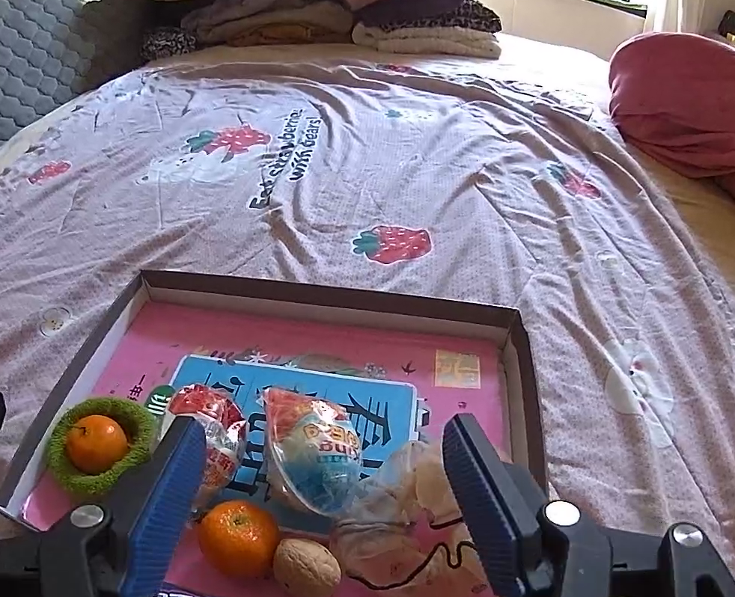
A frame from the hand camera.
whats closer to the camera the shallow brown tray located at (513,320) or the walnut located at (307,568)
the walnut
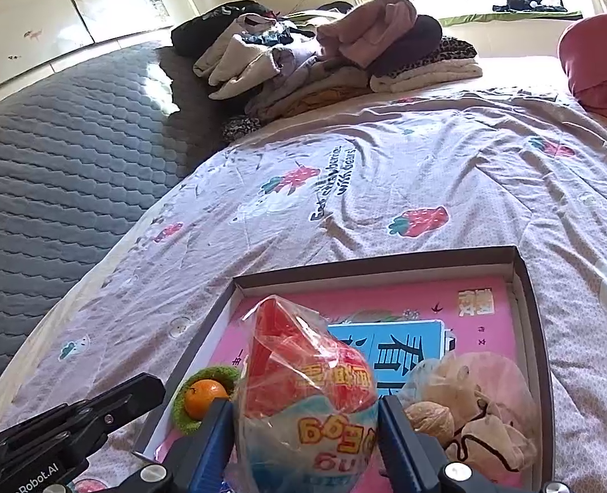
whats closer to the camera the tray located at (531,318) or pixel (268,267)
the tray located at (531,318)
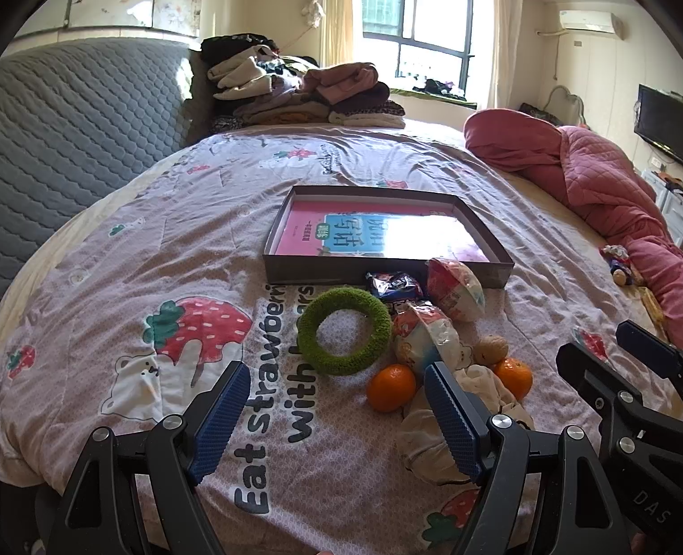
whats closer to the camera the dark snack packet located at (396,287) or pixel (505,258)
the dark snack packet located at (396,287)
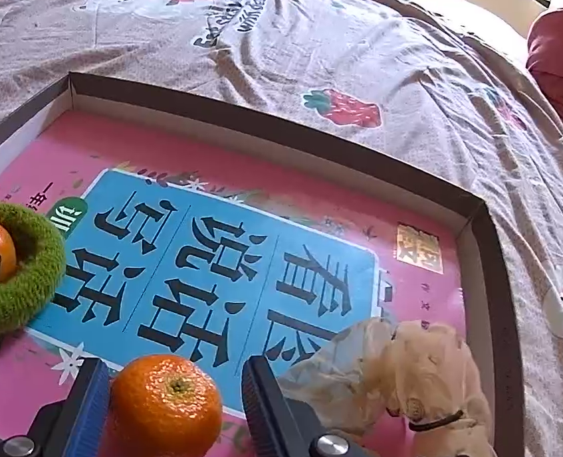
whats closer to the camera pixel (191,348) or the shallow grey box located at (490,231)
pixel (191,348)
